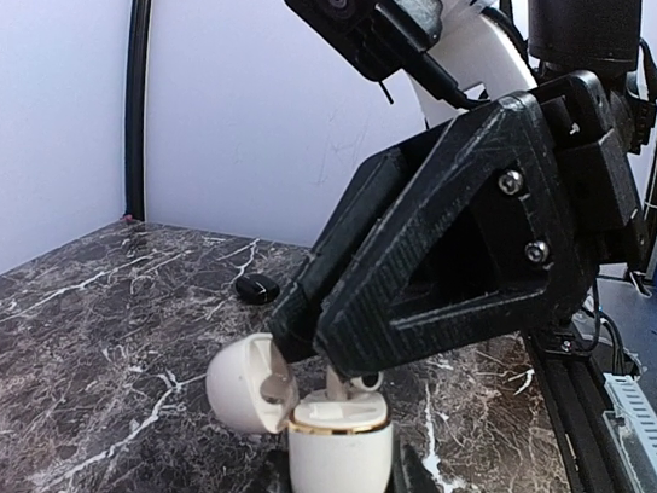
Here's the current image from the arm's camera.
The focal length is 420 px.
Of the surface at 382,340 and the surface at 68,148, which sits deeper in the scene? surface at 68,148
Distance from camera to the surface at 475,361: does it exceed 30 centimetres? yes
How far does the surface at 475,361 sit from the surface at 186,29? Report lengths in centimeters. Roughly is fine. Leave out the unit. 75
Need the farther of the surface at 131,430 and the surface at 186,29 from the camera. surface at 186,29
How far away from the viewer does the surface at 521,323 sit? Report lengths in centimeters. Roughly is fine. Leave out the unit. 10
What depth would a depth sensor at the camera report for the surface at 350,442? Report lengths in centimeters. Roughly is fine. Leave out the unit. 7
